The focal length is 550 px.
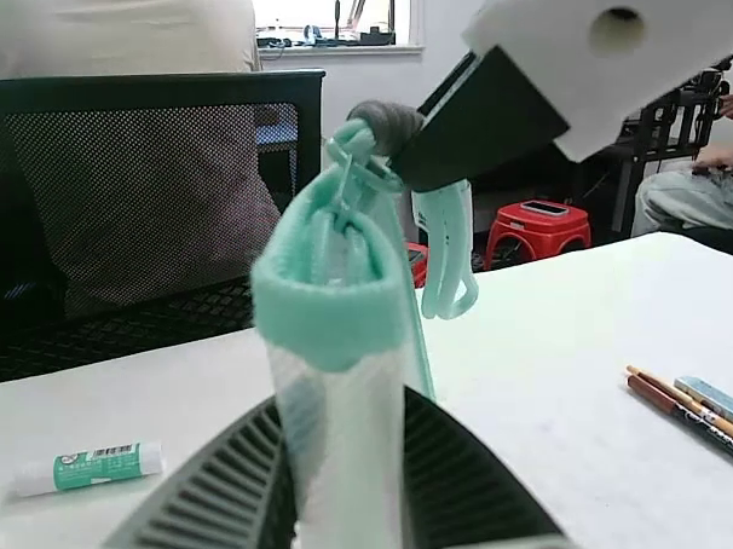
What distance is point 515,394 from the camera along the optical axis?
16.62 inches

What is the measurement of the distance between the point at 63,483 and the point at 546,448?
0.996 feet

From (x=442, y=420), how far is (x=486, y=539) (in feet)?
0.115

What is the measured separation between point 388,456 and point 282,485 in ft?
0.086

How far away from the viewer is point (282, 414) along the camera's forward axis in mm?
131

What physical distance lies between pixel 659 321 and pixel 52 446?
518 mm

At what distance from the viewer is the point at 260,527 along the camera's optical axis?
104 mm

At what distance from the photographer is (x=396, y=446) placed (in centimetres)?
13.2

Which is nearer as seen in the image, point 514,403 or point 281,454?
point 281,454

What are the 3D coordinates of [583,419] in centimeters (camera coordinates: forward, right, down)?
(39.8, 15.5, 10.3)

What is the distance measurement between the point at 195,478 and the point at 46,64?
69.9 cm

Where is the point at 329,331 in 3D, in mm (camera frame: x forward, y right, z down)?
(120, -8, 13)

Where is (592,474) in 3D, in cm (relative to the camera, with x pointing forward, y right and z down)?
(35.2, 14.2, 12.6)

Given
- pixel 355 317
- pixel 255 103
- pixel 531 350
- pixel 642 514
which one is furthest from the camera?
pixel 255 103

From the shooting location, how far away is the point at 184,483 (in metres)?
0.109

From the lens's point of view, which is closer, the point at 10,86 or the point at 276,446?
the point at 276,446

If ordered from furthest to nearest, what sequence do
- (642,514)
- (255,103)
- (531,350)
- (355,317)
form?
(255,103) → (531,350) → (642,514) → (355,317)

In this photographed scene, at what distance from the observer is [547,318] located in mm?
530

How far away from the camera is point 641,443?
377 millimetres

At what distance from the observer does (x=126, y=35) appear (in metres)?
0.672

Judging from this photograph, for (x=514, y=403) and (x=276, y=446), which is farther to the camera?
(x=514, y=403)

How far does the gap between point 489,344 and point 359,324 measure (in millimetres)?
388

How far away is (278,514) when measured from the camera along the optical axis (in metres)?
0.115
